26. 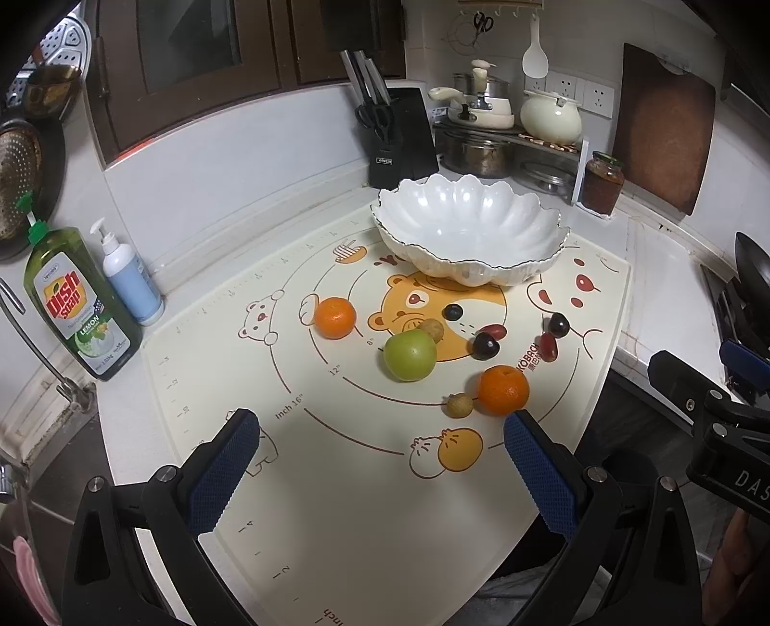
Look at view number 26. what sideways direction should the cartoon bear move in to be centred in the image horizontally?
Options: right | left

right

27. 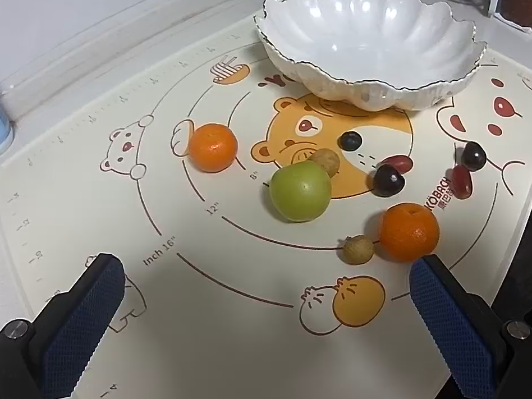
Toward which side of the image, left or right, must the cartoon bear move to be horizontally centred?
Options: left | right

right

